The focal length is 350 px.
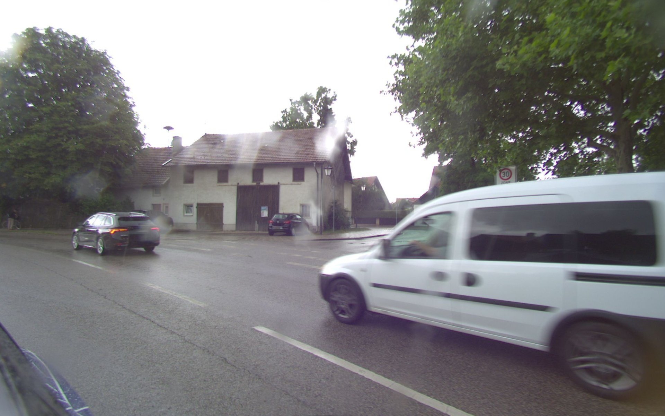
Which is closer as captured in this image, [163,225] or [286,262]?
[286,262]

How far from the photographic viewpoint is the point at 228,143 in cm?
3191

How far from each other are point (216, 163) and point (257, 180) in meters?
3.64

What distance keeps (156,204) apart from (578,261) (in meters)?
31.4

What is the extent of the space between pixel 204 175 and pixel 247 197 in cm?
420

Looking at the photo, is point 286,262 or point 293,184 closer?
point 286,262

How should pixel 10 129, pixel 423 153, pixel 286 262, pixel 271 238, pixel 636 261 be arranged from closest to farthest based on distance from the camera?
pixel 636 261 → pixel 286 262 → pixel 271 238 → pixel 10 129 → pixel 423 153

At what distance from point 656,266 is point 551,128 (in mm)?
7907

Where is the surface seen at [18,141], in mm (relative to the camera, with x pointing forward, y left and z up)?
(23258, 20797, 4285)

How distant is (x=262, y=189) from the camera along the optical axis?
89.3 ft

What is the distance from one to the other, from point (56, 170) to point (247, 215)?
1340 cm

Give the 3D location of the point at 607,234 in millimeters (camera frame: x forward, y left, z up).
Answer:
(2694, -2182, -212)

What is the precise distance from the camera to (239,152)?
29430mm

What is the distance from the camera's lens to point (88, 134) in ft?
79.8

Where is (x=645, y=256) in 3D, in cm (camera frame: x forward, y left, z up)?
(273, -252, -38)

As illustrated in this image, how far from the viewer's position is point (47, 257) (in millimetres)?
11920

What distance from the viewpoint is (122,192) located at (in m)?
30.2

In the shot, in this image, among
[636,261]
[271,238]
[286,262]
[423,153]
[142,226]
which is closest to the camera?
[636,261]

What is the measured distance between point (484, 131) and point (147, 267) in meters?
10.6

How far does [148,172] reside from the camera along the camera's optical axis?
103 feet

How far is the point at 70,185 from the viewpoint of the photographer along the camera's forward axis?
78.2 ft

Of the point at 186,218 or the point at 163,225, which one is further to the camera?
the point at 186,218

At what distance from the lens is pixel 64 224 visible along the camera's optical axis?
85.1 ft
